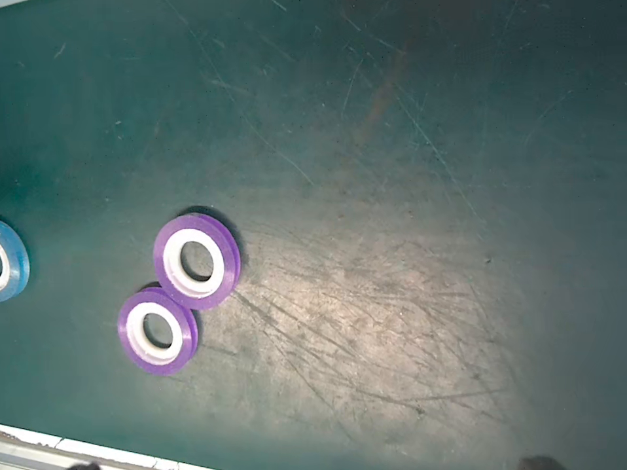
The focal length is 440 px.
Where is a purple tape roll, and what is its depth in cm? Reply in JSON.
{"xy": [196, 294], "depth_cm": 26.7}
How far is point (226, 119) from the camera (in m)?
0.24
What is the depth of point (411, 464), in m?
0.26
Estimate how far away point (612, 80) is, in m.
0.20
